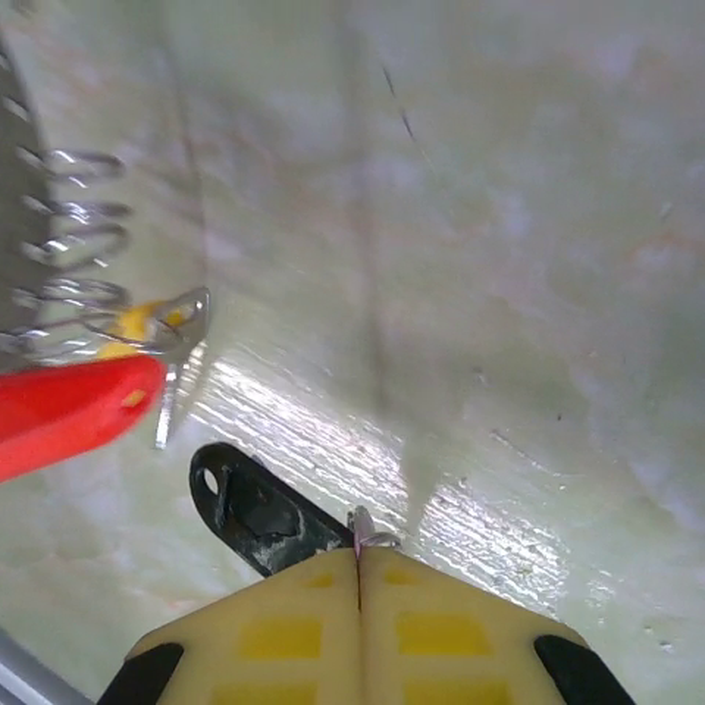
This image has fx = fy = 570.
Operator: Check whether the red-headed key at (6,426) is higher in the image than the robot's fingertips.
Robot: Yes.
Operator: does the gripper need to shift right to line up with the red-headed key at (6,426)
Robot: No.
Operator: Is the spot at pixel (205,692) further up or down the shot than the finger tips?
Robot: Down.
